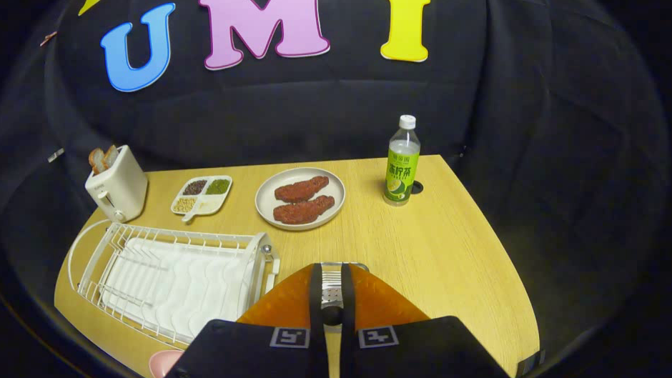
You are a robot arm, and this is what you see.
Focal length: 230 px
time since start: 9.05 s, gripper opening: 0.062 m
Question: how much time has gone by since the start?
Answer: 9.05 s

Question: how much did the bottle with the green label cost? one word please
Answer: unknown

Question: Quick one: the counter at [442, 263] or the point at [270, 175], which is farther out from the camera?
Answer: the point at [270, 175]

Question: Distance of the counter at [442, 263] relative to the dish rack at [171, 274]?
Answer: 19.4 in

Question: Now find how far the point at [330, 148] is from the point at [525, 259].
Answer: 33.9 in

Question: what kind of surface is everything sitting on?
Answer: it's all on a light wood-coloured table.

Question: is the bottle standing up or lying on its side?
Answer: the bottle is standing upright.

